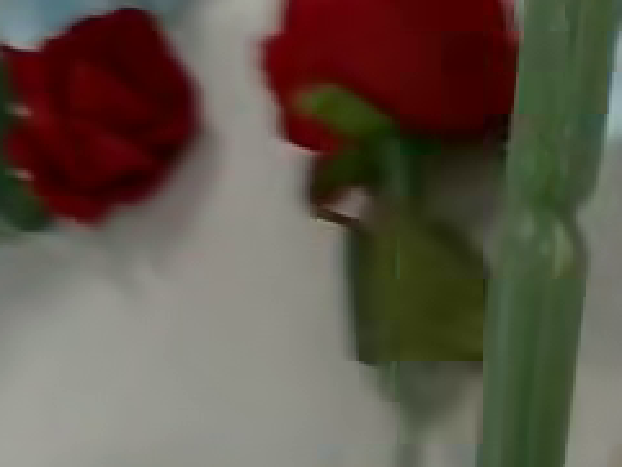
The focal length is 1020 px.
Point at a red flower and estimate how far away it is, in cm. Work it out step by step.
Location: (99, 114)
Edges: (10, 151), (190, 81)
Apparent size = sqrt((190 - 10)^2 + (151 - 81)^2) = 193 px
Actual size: about 7.8 cm
Distance = focal length * actual size / apparent size = 1020 * 7.8 / 193 = 41.2 cm
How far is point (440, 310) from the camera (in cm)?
30.2
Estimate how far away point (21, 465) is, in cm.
43.4
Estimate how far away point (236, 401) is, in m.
0.37
